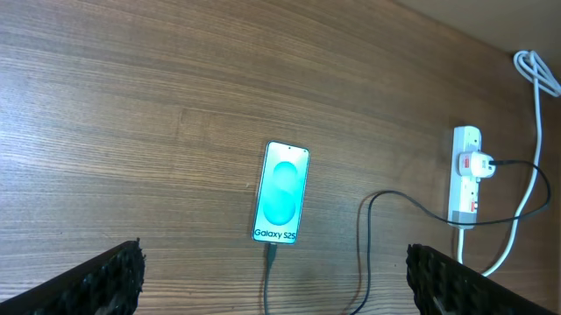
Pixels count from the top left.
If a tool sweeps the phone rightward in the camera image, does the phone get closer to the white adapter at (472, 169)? yes
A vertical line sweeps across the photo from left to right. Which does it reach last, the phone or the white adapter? the white adapter
